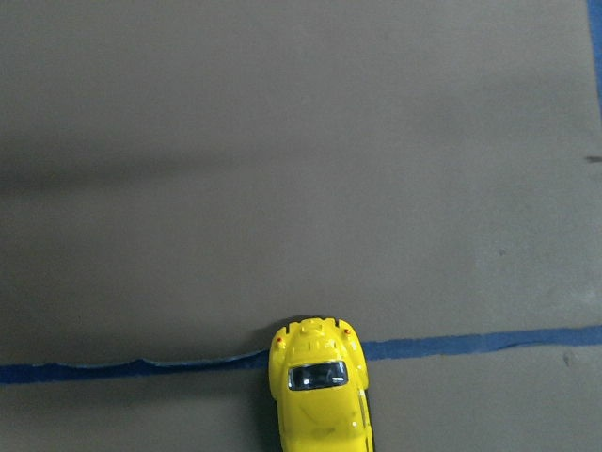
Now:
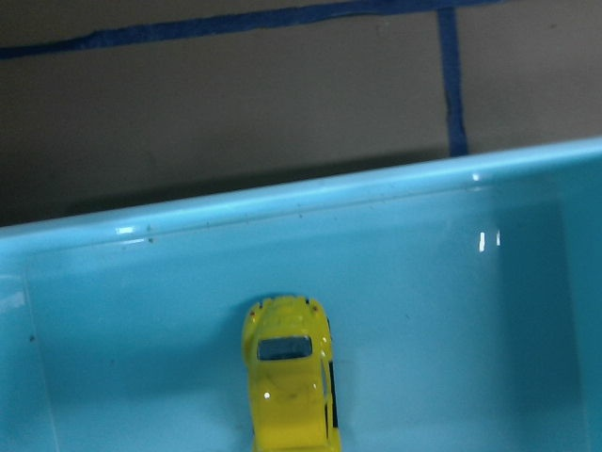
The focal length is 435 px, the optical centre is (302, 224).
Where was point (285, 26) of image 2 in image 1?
[466, 352]
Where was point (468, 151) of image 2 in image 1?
out of view
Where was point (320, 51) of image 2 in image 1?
[503, 380]
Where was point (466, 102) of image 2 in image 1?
out of view
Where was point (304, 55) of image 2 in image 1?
[486, 383]
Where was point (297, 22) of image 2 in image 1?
[479, 347]
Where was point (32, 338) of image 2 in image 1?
out of view
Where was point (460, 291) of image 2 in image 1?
out of view
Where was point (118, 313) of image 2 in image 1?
out of view
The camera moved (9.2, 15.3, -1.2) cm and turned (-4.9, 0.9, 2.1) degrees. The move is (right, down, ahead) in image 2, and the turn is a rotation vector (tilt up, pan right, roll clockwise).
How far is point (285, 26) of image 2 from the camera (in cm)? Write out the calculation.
Same point in image 1: (466, 352)
Lens distortion: small
With the camera's turn undone = (466, 352) rotated by (4.9, -0.9, -2.1) degrees = (459, 306)
Parallax in y = 306 − 26 = 280 px
Pixels from centre = 306 − 224 = 82 px
Depth = (focal length × move down − pixels from centre × move ahead) ÷ parallax = (435 × 15.3 − 82 × (-1.2)) ÷ 280 = (6655.5 − (-98.4)) ÷ 280 = 6753.9 ÷ 280 = 24.1 cm
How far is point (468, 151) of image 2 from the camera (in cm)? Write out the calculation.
Same point in image 1: out of view, so can't triangulate
Depth ≈ 24.4 cm
